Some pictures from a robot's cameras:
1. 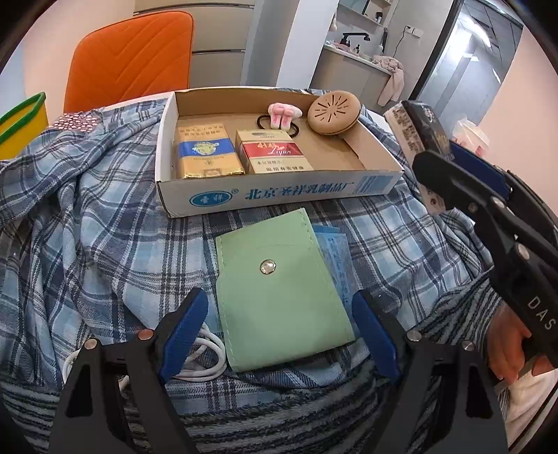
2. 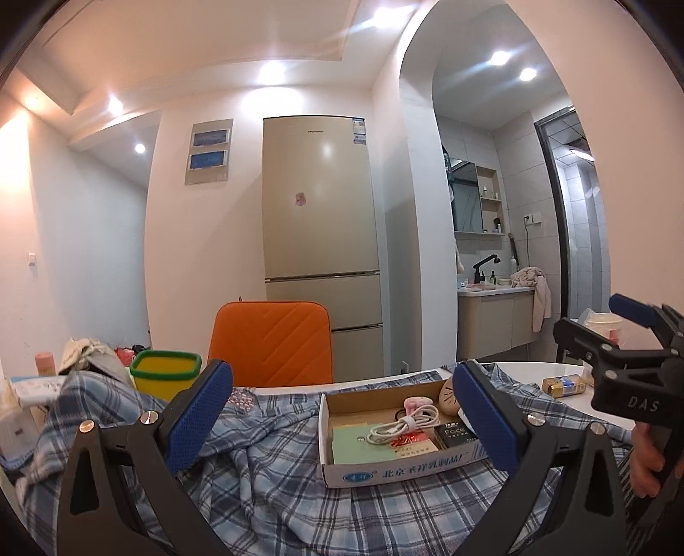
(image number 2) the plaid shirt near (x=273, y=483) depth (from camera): 9.1 in.
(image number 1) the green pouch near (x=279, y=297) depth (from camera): 4.5 in.
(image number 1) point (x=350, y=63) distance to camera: 40.0 in.
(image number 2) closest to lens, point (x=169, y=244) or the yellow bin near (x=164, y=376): The yellow bin near (x=164, y=376).
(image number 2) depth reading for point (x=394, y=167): 59.9 in.
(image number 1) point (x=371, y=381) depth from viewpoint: 3.5 in.
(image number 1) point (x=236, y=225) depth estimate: 6.6 in.
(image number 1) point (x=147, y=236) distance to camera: 5.6 in.
